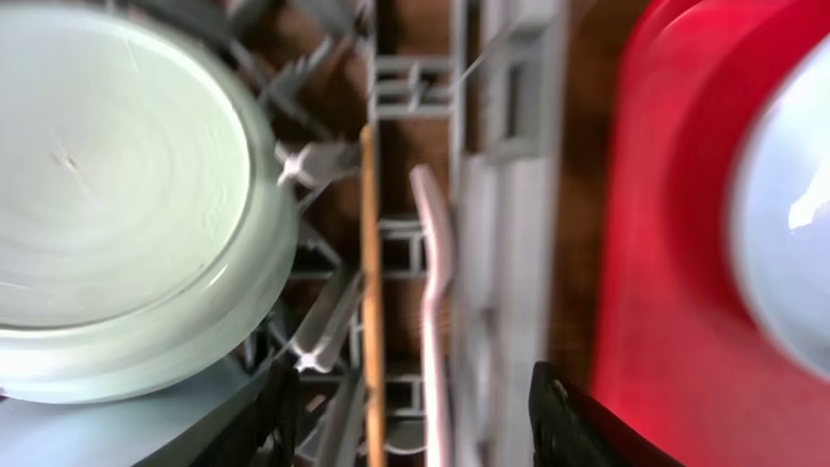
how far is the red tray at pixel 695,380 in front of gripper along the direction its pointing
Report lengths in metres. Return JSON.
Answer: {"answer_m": 0.090}
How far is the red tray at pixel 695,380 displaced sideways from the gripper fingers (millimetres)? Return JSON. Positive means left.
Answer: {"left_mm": -146}
